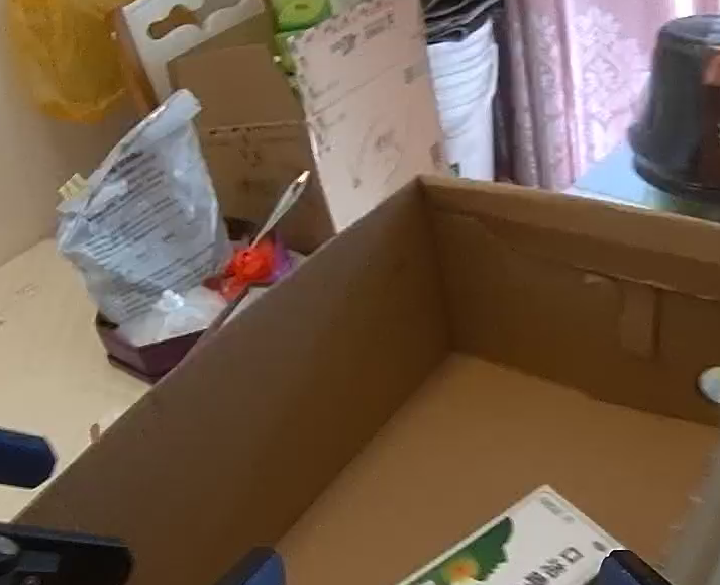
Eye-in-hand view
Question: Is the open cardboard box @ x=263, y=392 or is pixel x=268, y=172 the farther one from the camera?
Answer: pixel x=268, y=172

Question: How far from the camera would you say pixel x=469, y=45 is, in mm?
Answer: 1446 millimetres

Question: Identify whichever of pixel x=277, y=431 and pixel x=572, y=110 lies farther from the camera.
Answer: pixel x=572, y=110

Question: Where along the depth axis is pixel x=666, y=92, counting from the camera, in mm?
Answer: 434 millimetres

